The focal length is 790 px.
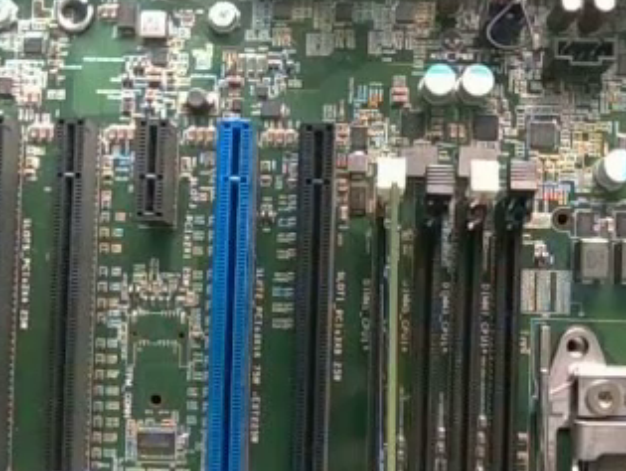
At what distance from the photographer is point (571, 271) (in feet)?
0.648

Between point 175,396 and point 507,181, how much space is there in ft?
0.323

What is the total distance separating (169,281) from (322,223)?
42 millimetres

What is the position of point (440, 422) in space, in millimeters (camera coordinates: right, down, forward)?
(32, 47, 193)

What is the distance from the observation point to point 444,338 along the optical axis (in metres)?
0.196

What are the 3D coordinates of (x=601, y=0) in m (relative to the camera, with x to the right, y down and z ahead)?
(0.071, -0.057, 0.194)

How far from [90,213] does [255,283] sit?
0.149ft

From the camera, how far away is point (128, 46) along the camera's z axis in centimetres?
21.1

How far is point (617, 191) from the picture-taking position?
0.199 meters

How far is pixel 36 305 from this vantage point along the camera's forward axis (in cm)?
20.4

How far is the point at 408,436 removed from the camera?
193mm

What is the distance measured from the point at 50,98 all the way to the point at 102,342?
0.214 feet

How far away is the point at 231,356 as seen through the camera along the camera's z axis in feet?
0.634

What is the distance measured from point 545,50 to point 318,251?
77 millimetres

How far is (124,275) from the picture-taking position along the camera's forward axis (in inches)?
8.02

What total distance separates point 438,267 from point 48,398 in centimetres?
10.4

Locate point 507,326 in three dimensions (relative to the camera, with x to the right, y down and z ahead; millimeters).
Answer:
(49, 23, 195)

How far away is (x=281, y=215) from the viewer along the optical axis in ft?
0.668
